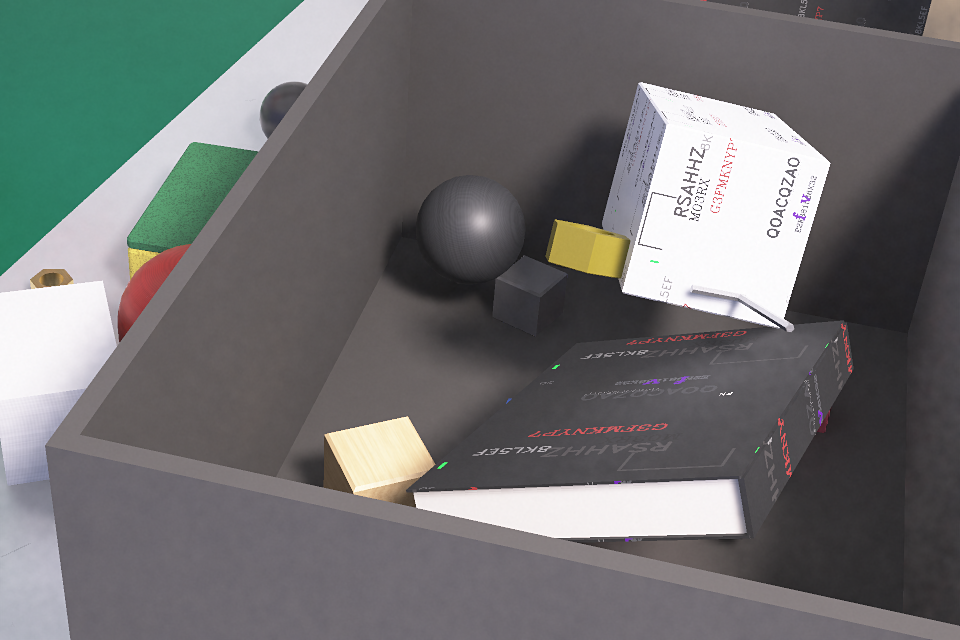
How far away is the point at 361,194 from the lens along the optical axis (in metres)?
0.760

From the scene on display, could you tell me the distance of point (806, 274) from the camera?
824 mm

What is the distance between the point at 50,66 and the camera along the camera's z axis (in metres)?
2.721

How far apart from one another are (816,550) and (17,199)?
191.0 cm

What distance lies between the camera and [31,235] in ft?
7.517

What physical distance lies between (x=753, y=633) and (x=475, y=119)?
0.434 metres

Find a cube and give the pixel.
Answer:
[529,295]

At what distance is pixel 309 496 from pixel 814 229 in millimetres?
432

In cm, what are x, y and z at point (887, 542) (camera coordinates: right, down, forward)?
(18.5, 10.1, 69.7)

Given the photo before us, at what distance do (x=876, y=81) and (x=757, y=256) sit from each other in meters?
0.166

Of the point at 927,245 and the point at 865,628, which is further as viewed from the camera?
the point at 927,245

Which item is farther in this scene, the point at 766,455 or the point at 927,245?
the point at 927,245

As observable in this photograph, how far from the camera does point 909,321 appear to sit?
0.825 meters

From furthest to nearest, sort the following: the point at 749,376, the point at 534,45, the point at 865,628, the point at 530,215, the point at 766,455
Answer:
the point at 530,215 → the point at 534,45 → the point at 749,376 → the point at 766,455 → the point at 865,628

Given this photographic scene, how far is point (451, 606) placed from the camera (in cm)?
46.1

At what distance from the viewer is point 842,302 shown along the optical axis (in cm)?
82.8

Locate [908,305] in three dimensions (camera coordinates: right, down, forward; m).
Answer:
(0.229, -0.008, 0.820)

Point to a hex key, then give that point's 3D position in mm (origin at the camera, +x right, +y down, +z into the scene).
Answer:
(745, 302), at (109, -7, 629)

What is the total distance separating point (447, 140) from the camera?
82.9 cm
